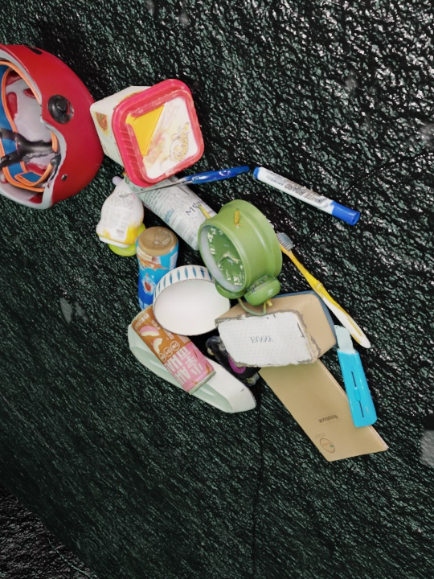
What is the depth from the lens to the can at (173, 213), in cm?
103.6
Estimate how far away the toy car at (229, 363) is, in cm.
118.9
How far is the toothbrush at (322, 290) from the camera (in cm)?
95.3
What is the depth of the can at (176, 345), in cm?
115.1
